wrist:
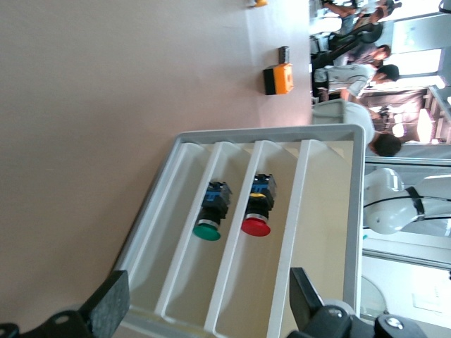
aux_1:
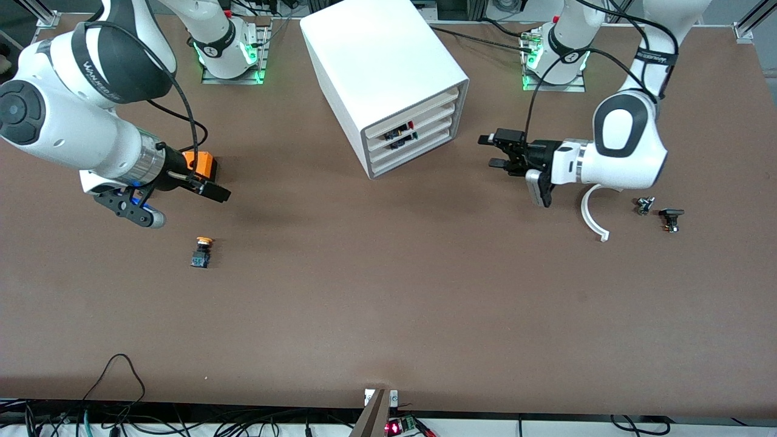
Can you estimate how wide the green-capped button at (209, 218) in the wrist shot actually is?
Approx. 3.7 centimeters.

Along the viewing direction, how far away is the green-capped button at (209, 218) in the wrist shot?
Approx. 36.0 centimeters.

